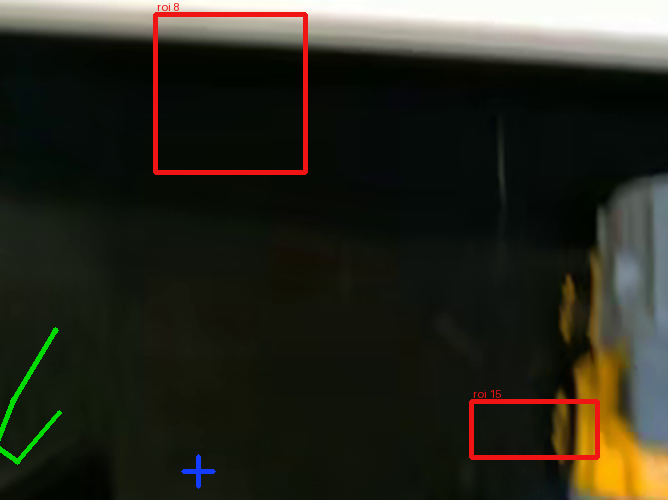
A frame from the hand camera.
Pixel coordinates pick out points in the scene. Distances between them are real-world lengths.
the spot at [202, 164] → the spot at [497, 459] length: 7.1 inches
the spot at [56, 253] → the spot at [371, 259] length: 5.6 inches
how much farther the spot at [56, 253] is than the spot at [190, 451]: 1.8 inches
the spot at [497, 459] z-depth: 9.0 inches
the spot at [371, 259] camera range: 10.5 inches
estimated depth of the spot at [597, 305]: 7.9 inches
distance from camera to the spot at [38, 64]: 13.4 inches
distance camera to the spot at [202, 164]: 11.8 inches
